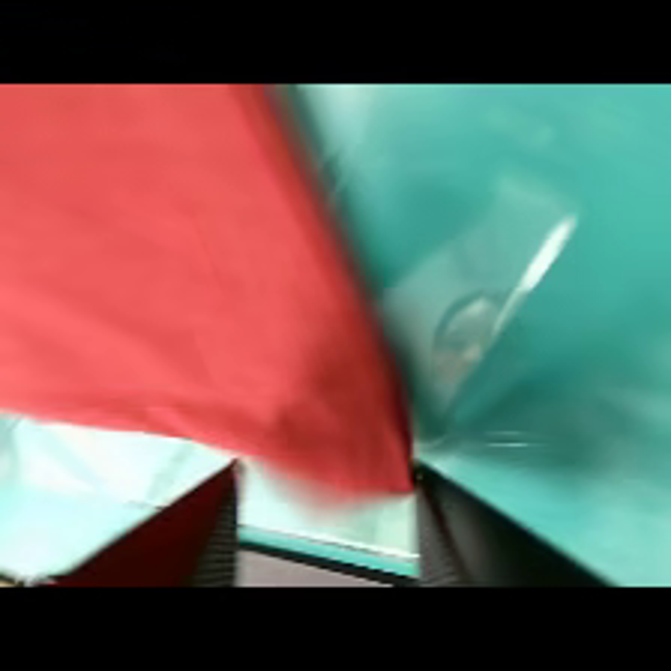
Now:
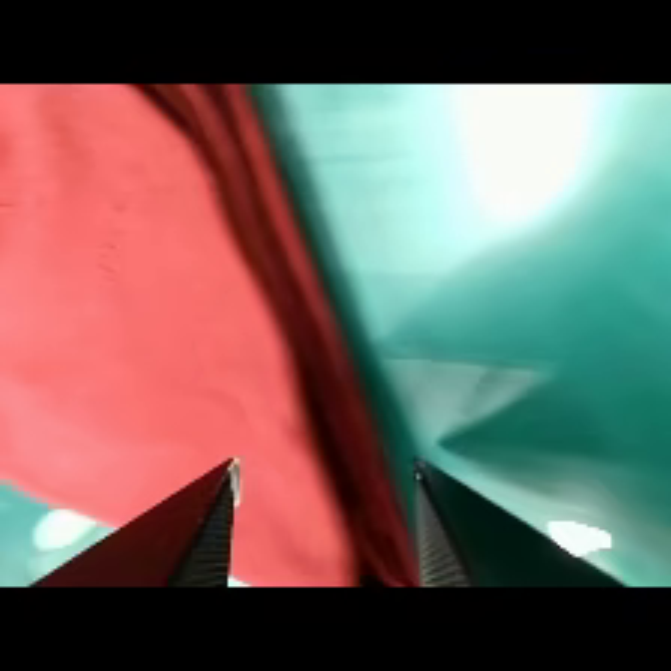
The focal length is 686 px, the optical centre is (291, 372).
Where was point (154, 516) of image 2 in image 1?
on the gripper
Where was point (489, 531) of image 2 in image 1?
on the gripper
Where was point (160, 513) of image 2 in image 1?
on the gripper
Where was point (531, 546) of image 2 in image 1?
on the gripper
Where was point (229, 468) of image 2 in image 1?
on the gripper
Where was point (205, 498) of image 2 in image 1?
on the gripper
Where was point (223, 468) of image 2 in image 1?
on the gripper
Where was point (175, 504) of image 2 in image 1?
on the gripper
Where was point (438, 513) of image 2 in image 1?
on the gripper
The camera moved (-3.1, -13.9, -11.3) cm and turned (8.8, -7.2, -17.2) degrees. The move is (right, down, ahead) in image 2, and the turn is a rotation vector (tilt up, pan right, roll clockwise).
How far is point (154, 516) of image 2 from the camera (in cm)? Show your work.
Match in image 1: it moves with the camera, so can't triangulate
Estimated depth ≈ 13.1 cm
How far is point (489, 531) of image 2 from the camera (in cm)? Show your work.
Match in image 1: it moves with the camera, so can't triangulate
Estimated depth ≈ 12.2 cm
